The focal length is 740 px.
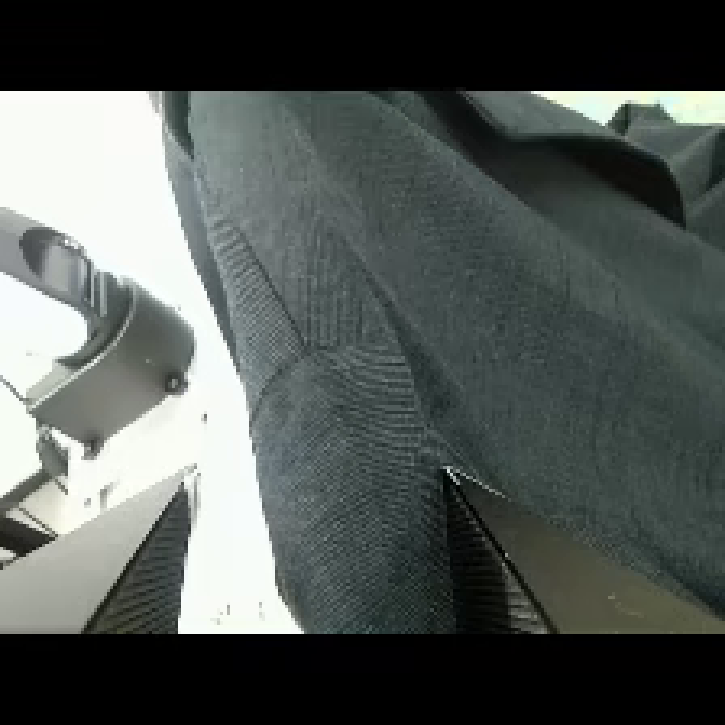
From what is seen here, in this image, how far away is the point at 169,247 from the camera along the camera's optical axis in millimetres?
811

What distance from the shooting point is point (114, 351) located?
60.5cm

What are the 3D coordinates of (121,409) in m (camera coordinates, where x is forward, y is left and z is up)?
(0.657, 0.171, -0.006)

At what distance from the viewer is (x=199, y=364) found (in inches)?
26.56

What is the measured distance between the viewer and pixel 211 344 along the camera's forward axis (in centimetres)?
67.8

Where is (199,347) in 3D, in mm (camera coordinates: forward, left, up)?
(686, 107, 51)

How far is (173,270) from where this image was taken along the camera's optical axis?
0.782 meters

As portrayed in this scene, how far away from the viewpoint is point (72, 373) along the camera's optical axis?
613mm

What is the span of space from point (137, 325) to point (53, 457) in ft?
0.595

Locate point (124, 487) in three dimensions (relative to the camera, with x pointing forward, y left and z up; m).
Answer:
(0.642, 0.164, -0.073)

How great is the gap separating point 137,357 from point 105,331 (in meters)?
0.038

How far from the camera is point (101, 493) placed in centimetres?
65.7

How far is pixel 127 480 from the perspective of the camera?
64.4 centimetres

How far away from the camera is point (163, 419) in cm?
65.8
